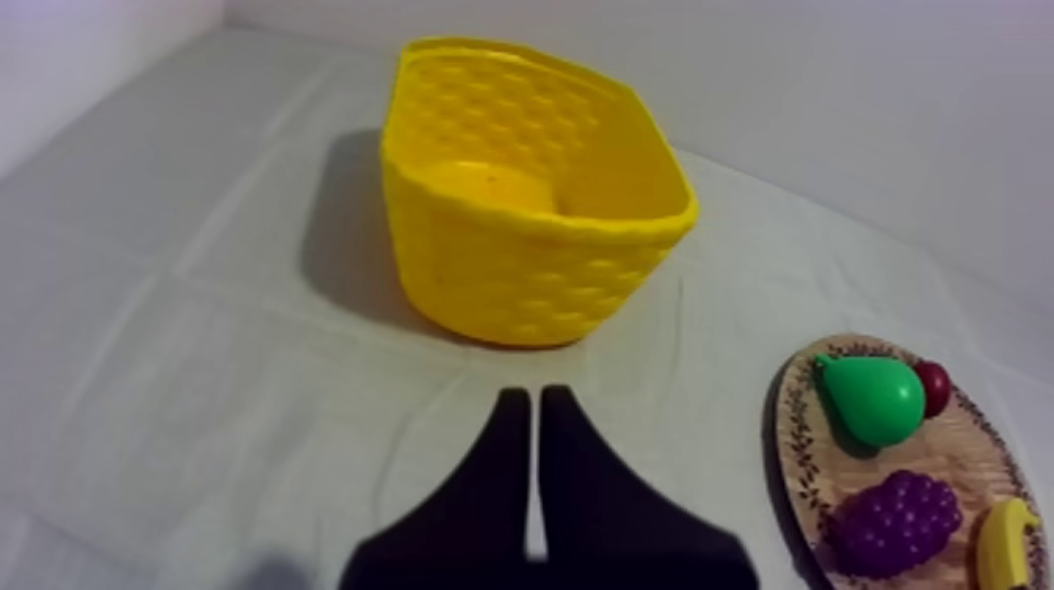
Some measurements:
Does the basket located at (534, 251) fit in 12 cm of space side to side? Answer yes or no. No
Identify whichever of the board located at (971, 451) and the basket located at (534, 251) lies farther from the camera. The board
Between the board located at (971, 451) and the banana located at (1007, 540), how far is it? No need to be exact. 14 cm
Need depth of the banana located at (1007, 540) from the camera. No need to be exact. 33 cm
